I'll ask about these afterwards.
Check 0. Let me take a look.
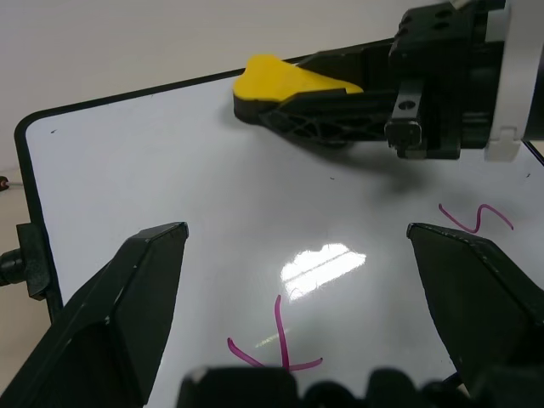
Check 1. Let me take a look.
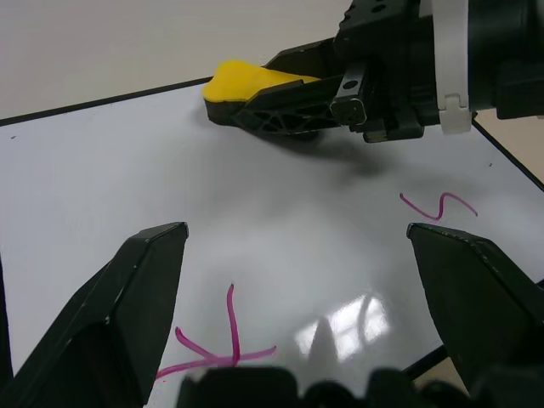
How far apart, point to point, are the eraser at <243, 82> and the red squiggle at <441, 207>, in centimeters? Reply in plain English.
Straight-line distance, the eraser at <243, 82> to the red squiggle at <441, 207>: 14cm.
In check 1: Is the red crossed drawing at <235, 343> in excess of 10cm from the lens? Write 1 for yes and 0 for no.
1
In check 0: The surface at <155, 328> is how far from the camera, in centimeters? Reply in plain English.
The surface at <155, 328> has a depth from the camera of 8cm.
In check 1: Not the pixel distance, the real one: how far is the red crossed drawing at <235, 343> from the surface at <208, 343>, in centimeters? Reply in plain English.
Measured point to point, the red crossed drawing at <235, 343> and the surface at <208, 343> are 1cm apart.
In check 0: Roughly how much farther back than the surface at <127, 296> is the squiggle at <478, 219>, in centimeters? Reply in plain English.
The depth of the squiggle at <478, 219> exceeds that of the surface at <127, 296> by 13cm.
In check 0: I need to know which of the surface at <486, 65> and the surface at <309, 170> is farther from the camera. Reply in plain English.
In terms of distance to the camera, between the surface at <486, 65> and the surface at <309, 170> the larger belongs to the surface at <309, 170>.
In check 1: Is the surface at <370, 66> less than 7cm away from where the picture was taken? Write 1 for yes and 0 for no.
0
